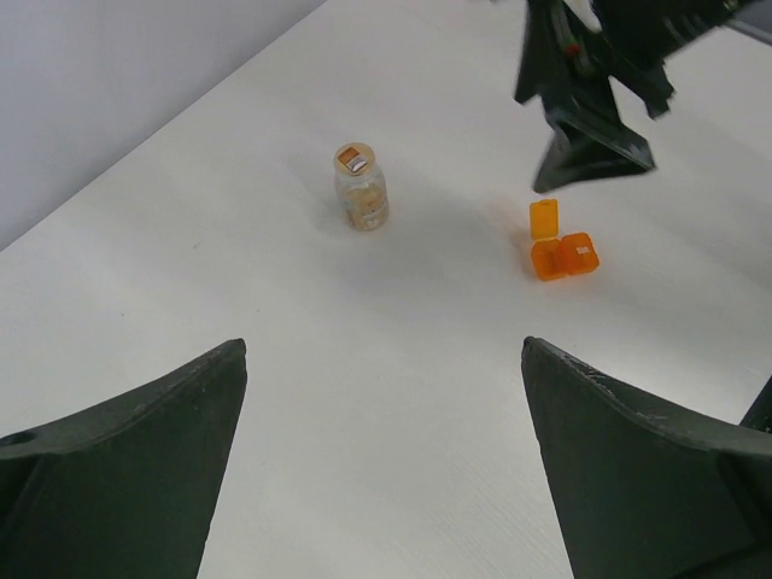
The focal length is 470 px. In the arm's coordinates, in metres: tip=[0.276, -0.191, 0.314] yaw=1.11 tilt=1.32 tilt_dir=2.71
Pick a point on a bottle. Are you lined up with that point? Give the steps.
Bottle: pixel (360, 181)
Going straight down, the gripper lands at: (421, 453)
Error right in the picture: about -0.049 m
Error up in the picture: about 0.239 m
Picture right, in the arm's axes = (cos(yaw), sin(yaw)) = (cos(1.11), sin(1.11)) = (0.445, 0.896)
Picture up, in the arm's axes = (-sin(yaw), cos(yaw)) = (-0.896, 0.445)
Move = error right * picture right + error up * picture up = -0.049 * (0.445, 0.896) + 0.239 * (-0.896, 0.445) = (-0.236, 0.062) m
New position = tip + move = (0.276, -0.191) + (-0.236, 0.062) = (0.040, -0.129) m
Distance to move = sqrt((-0.236)^2 + 0.062^2) = 0.244 m
Lined up (within 0.02 m)? 0.244 >= 0.02, so no
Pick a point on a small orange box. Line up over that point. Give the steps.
Small orange box: pixel (580, 259)
Going straight down, the gripper lands at: (421, 453)
Error right in the picture: about 0.163 m
Error up in the picture: about 0.179 m
Picture right, in the arm's axes = (cos(yaw), sin(yaw)) = (cos(1.11), sin(1.11)) = (0.445, 0.896)
Picture up, in the arm's axes = (-sin(yaw), cos(yaw)) = (-0.896, 0.445)
Move = error right * picture right + error up * picture up = 0.163 * (0.445, 0.896) + 0.179 * (-0.896, 0.445) = (-0.088, 0.226) m
New position = tip + move = (0.276, -0.191) + (-0.088, 0.226) = (0.188, 0.035) m
Distance to move = sqrt((-0.088)^2 + 0.226^2) = 0.243 m
Already lined up (within 0.02 m)? 0.243 >= 0.02, so no
